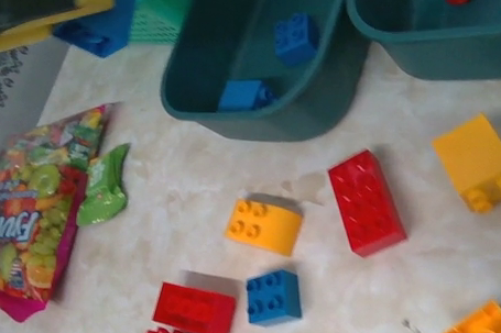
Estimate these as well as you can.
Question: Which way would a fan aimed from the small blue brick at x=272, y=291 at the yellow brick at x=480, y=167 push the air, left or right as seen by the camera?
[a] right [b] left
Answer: a

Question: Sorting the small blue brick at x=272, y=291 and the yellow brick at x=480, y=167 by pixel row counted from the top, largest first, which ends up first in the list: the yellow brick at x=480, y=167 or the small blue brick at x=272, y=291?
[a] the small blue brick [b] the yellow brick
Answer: a

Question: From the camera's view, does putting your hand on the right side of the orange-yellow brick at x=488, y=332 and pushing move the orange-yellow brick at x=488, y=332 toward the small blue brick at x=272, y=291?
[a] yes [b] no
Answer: a

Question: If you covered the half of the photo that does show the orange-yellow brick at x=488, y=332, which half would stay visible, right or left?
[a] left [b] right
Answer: a

